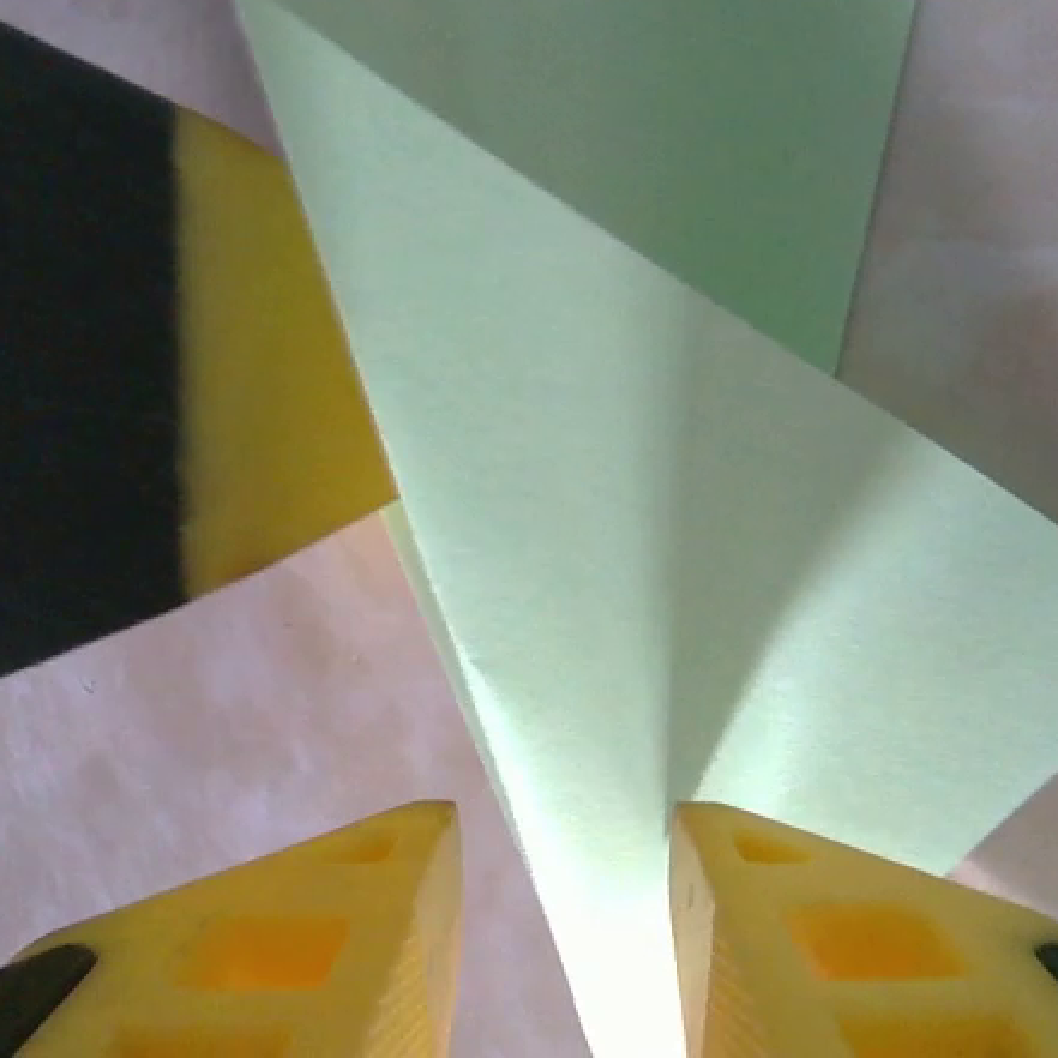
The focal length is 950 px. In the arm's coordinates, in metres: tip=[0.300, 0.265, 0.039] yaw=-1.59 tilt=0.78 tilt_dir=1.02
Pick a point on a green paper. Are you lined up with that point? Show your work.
Green paper: at (687, 68)
Where the gripper would land, going straight down: (626, 817)
Gap right in the picture: about -0.001 m
Gap up in the picture: about 0.080 m
Picture right, in the arm's axes = (cos(yaw), sin(yaw)) = (cos(-1.59), sin(-1.59)) = (-0.019, -1.000)
Picture up, in the arm's axes = (-sin(yaw), cos(yaw)) = (1.000, -0.019)
Move = gap right * picture right + gap up * picture up = -0.001 * (-0.019, -1.000) + 0.080 * (1.000, -0.019) = (0.080, -0.001) m
Target = tip + move = (0.300, 0.265) + (0.080, -0.001) = (0.380, 0.264) m
Length of the move = sqrt(0.080^2 + (-0.001)^2) = 0.080 m
Lined up (within 0.02 m)? 0.080 >= 0.02, so no
